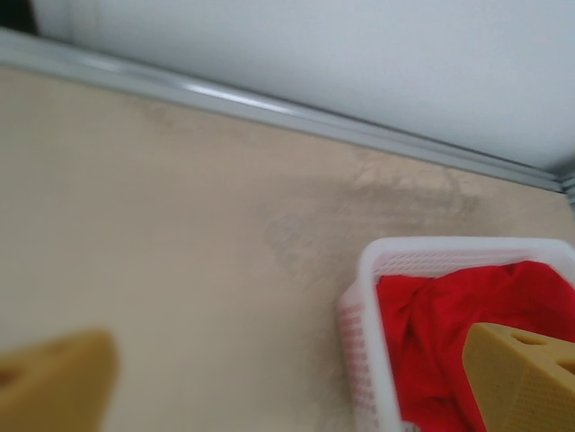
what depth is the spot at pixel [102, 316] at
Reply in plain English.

It's roughly 28.9 centimetres from the lens.

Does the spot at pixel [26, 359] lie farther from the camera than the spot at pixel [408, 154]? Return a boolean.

false

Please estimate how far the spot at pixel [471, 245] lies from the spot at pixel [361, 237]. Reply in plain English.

Just about 12.4 centimetres.

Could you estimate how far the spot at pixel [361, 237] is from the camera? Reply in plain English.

The spot at pixel [361, 237] sits about 43.6 centimetres away.

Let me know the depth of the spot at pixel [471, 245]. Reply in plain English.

Its depth is about 36.0 centimetres.

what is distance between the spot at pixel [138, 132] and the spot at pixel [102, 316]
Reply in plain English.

approx 18.4 centimetres

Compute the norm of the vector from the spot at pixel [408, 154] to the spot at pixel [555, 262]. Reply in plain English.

The distance is about 23.7 centimetres.

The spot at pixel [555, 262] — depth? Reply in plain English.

Depth: 43.6 centimetres.

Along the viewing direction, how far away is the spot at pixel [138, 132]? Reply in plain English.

It's roughly 36.2 centimetres from the lens.

